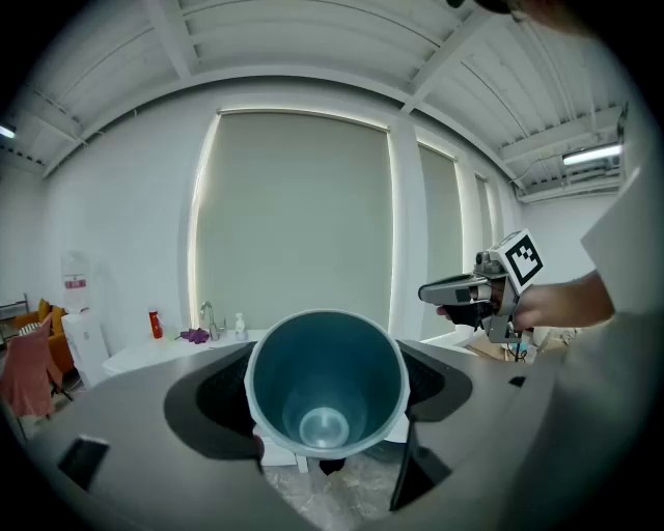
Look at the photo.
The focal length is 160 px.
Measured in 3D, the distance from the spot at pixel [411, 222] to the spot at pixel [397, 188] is 331 mm.
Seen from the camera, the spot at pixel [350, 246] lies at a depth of 1151 mm.
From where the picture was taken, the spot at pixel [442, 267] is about 1361 mm away.
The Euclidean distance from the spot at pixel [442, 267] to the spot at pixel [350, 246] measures 998 mm.
